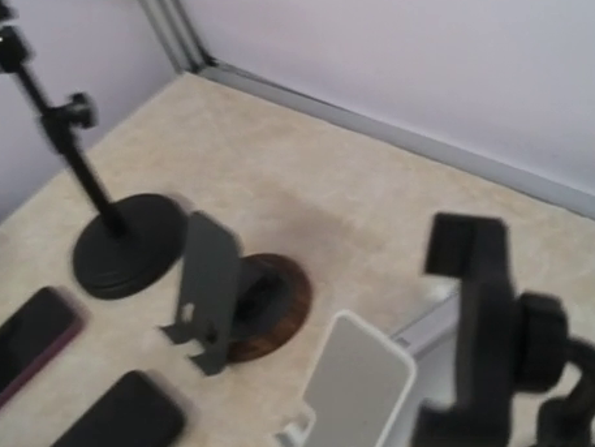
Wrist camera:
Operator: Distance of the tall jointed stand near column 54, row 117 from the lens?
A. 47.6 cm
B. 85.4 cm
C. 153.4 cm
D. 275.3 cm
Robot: A. 47.6 cm
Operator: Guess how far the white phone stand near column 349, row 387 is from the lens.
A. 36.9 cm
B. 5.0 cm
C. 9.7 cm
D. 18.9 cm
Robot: A. 36.9 cm
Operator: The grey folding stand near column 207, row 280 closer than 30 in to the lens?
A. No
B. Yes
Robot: B. Yes
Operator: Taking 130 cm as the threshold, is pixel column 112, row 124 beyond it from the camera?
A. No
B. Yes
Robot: A. No
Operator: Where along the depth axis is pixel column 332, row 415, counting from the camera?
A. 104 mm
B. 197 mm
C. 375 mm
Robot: C. 375 mm
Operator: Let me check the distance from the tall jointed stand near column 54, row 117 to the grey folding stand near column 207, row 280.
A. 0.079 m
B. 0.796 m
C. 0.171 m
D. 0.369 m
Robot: C. 0.171 m
